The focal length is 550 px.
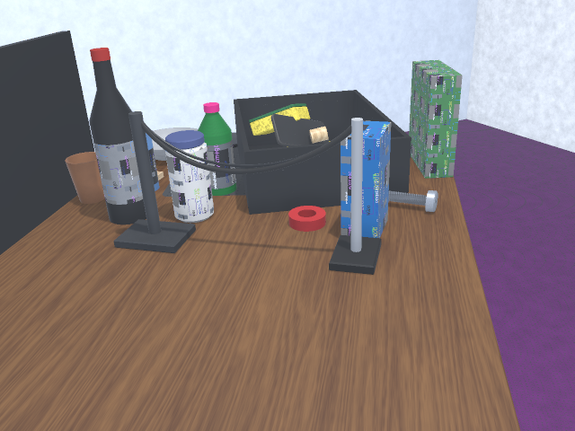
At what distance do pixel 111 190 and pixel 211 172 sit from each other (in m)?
0.20

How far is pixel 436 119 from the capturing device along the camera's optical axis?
3.516ft

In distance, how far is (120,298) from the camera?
0.77m

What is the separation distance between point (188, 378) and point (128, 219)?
44.3 centimetres

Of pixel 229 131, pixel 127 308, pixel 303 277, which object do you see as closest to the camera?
pixel 127 308

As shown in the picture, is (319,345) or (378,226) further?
(378,226)

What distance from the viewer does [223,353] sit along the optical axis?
65.7cm

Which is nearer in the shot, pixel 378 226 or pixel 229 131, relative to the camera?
pixel 378 226

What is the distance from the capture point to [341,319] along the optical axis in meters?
0.71

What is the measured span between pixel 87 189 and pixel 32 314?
14.68 inches

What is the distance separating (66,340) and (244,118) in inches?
30.14

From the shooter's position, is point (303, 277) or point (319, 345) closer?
point (319, 345)

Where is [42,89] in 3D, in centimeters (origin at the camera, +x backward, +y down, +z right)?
(-125.2, -28.7, -55.7)

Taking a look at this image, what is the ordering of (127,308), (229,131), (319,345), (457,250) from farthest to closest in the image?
1. (229,131)
2. (457,250)
3. (127,308)
4. (319,345)

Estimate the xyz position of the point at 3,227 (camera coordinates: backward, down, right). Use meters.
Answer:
(-1.138, 0.025, -0.588)

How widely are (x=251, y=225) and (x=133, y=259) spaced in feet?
0.69

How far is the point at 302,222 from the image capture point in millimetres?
928

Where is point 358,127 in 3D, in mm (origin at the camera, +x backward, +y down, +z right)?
(-750, -119, 97)

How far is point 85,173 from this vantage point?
105.1 cm

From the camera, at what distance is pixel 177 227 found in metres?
0.94

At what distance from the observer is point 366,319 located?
2.312 feet

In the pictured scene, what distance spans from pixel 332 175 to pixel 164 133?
0.57 metres

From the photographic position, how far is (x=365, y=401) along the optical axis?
57.6 centimetres
